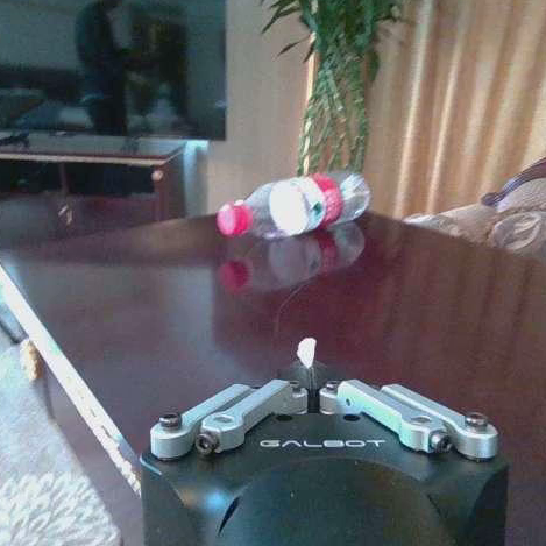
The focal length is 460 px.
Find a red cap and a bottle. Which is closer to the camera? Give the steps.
Red cap: pixel (234, 217), depth ≈ 45.5 cm
Bottle: pixel (288, 207), depth ≈ 50.3 cm
Compare the depths: 45.5 < 50.3
Answer: red cap
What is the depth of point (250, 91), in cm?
260.1
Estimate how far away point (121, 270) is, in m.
0.426
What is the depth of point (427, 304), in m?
0.380
